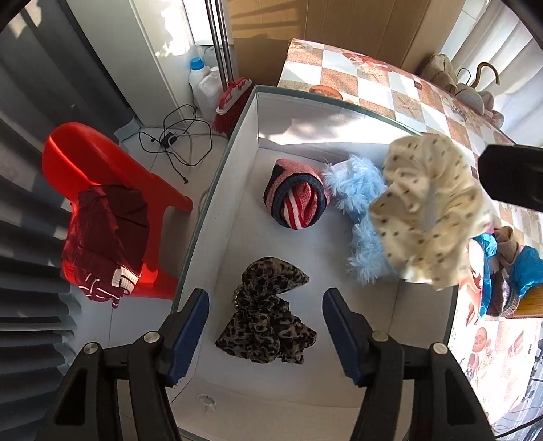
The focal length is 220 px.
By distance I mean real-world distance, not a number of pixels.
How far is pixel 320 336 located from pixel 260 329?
0.07 metres

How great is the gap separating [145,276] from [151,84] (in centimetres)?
72.3

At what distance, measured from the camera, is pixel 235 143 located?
16.0 cm

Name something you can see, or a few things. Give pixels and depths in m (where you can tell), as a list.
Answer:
- striped sock roll [297,194]: 0.205 m
- leopard-print scarf [267,311]: 0.175 m
- white box [234,163]

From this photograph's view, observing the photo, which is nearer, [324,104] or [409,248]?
[409,248]

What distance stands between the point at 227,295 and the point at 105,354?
15.7 cm

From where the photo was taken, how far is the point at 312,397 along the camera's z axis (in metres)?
0.18

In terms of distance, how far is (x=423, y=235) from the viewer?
9.6cm

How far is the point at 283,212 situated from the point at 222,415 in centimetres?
19.5

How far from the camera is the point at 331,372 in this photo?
18.9 centimetres

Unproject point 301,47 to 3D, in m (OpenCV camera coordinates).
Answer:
(0.060, -0.338, 0.335)

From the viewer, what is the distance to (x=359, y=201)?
0.21 meters

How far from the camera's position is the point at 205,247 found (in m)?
0.15

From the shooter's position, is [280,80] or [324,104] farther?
[280,80]

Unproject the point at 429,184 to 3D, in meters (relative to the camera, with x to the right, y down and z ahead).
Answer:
(0.083, -0.021, 0.095)

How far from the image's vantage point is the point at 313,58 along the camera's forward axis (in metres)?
0.33

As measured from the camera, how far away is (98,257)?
1.464ft

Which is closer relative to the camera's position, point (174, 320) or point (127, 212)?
point (174, 320)
